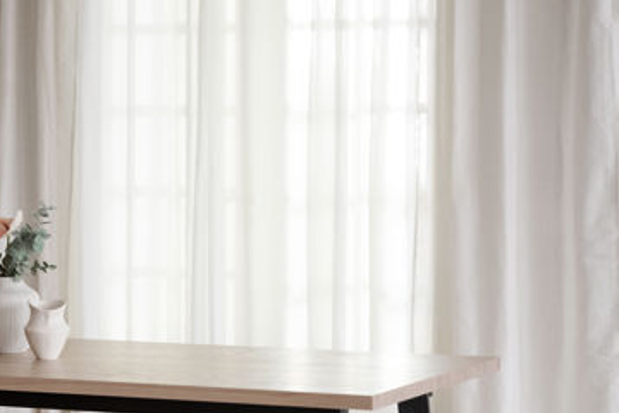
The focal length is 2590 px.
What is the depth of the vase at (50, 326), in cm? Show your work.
Opposite edges: (47, 301), (47, 360)
Actual span ≈ 15.7 cm
Span in pixels = 360 − 301 = 59 px
Depth = focal length × actual span ÷ span in pixels = 2590 × 15.7 ÷ 59 = 689.2 cm
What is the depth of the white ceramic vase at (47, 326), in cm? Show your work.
Opposite edges: (47, 301), (47, 361)
Actual span ≈ 15.8 cm
Span in pixels = 361 − 301 = 60 px
Depth = focal length × actual span ÷ span in pixels = 2590 × 15.8 ÷ 60 = 682.0 cm
